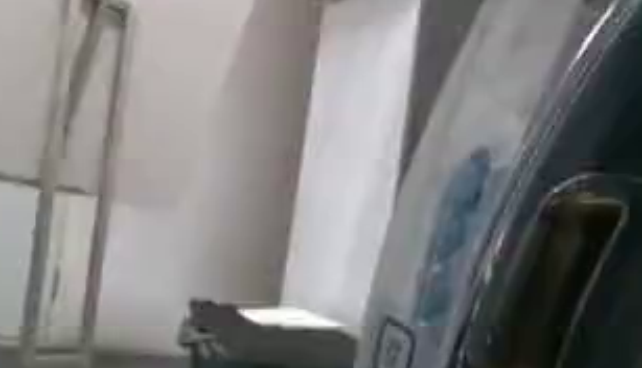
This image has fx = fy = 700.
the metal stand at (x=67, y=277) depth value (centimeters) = 294
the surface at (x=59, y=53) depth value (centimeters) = 135
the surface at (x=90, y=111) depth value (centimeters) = 142
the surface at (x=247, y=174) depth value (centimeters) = 329
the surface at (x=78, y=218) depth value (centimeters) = 296
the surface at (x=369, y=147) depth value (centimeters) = 188
